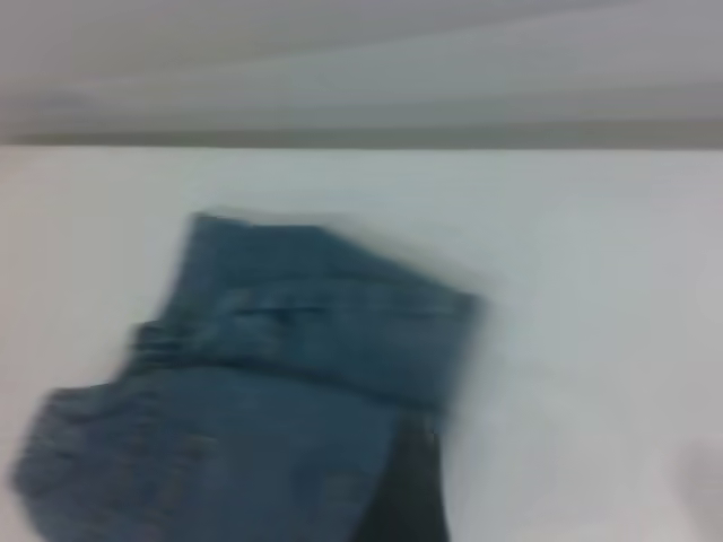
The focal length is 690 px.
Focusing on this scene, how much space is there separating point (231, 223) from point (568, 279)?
0.266 meters

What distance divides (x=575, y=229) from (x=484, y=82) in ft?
0.504

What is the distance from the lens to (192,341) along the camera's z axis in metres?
0.493

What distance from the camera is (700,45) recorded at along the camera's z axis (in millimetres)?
400

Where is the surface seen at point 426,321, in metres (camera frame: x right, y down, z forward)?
(0.043, 0.026, 0.415)

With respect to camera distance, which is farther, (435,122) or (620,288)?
(435,122)

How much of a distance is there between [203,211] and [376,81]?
0.569 ft

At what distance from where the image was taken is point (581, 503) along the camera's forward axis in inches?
13.67

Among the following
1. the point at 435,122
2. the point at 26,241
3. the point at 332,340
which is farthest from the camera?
the point at 26,241

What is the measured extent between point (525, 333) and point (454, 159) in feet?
0.432

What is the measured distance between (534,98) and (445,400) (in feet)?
0.772

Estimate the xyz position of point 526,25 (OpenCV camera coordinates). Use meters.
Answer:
(0.105, -0.155, 0.426)

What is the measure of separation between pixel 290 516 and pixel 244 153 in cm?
29.8

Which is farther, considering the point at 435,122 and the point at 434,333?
the point at 435,122

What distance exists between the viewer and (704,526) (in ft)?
1.041

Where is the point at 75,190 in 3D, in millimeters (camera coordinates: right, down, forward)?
(-271, -85, 669)

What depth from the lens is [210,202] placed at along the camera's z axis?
56.3 cm

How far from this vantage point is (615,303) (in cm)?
37.0

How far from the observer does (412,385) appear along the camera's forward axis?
1.316 feet

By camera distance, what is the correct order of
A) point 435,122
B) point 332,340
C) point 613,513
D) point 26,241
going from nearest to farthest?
point 613,513 → point 332,340 → point 435,122 → point 26,241

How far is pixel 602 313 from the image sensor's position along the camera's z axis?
0.372 metres

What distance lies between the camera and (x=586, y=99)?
0.477 metres
